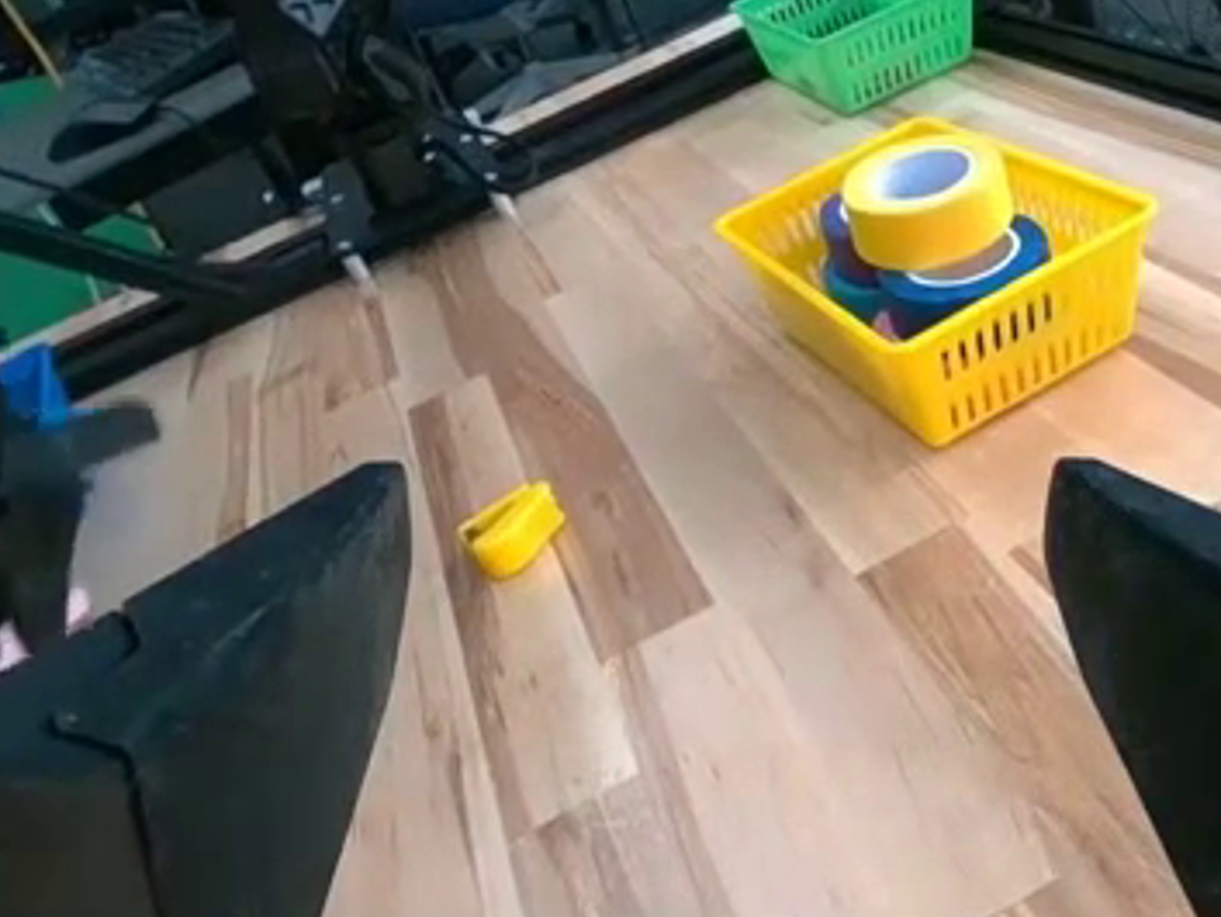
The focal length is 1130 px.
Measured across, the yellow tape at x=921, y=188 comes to 0.057 m.
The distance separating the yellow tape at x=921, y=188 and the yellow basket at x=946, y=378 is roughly 0.084 m.
